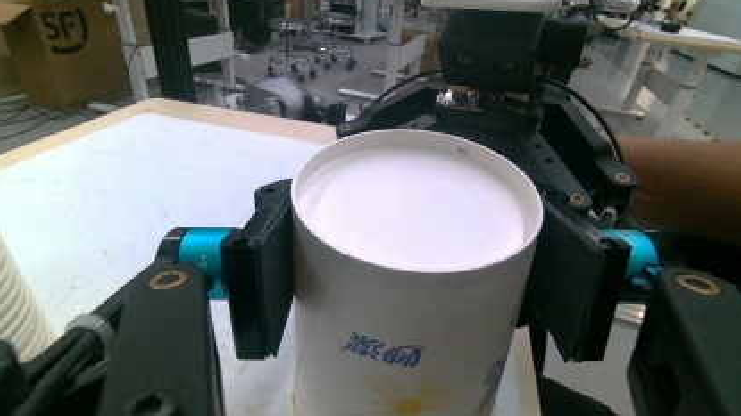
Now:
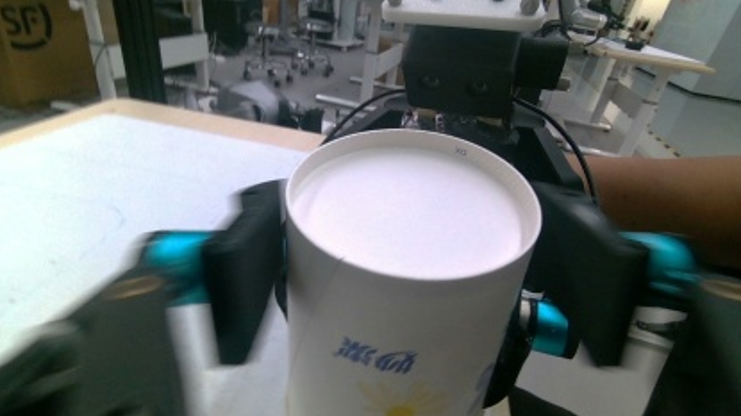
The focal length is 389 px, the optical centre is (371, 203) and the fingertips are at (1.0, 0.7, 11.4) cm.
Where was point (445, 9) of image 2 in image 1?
out of view
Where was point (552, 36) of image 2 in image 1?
[576, 17]
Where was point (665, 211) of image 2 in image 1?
[698, 191]
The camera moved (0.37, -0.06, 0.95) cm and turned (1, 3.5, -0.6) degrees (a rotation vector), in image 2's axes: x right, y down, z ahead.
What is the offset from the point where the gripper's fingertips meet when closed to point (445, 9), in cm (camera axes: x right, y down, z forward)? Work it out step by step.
Match in image 1: out of view, so can't triangulate
Depth by eye: about 13.4 cm
Right of the camera = (x - centre x) * depth / focal length = (445 - 371) * 13.4 / 389 = 2.5 cm
Down from the camera = (y - centre y) * depth / focal length = (9 - 203) * 13.4 / 389 = -6.7 cm
From the fingertips = (right, down, depth) - fingertips = (2.5, -6.7, 13.4) - (1.0, 0.7, 11.4) = (1.5, -7.4, 2.0) cm
Between the fingers? no
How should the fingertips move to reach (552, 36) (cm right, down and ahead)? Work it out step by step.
Match in image 1: (576, 17)
Lens distortion: small
Corrected for the turn = (576, 17) rotated by (-1, -3.5, 0.6) degrees = (547, 33)
Shift in x = 547 - 552 = -5 px, too small to triangulate
Depth by eye: about 14.6 cm
Right of the camera = (x - centre x) * depth / focal length = (552 - 371) * 14.6 / 389 = 6.8 cm
Down from the camera = (y - centre y) * depth / focal length = (36 - 203) * 14.6 / 389 = -6.3 cm
From the fingertips = (right, down, depth) - fingertips = (6.8, -6.3, 14.6) - (1.0, 0.7, 11.4) = (5.8, -7.0, 3.2) cm
Between the fingers? no
